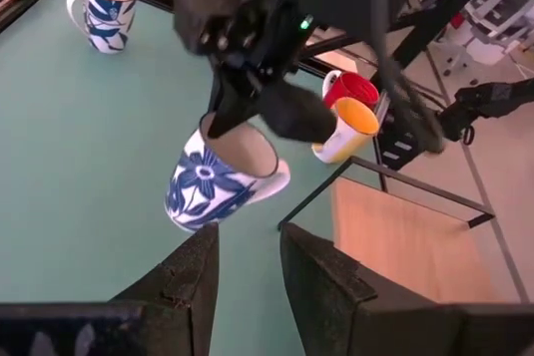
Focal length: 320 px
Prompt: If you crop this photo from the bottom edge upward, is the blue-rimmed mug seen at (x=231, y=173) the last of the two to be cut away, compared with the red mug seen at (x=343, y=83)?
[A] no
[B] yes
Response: A

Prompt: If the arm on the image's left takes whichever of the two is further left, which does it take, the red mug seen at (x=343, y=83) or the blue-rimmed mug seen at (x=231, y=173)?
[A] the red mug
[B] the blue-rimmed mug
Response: B

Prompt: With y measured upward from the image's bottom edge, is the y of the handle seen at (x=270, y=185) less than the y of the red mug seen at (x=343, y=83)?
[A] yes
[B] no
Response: A

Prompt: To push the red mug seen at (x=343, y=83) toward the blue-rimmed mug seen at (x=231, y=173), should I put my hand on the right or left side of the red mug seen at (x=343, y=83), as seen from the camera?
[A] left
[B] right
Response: B

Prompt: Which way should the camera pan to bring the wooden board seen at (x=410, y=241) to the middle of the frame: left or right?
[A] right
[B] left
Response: A

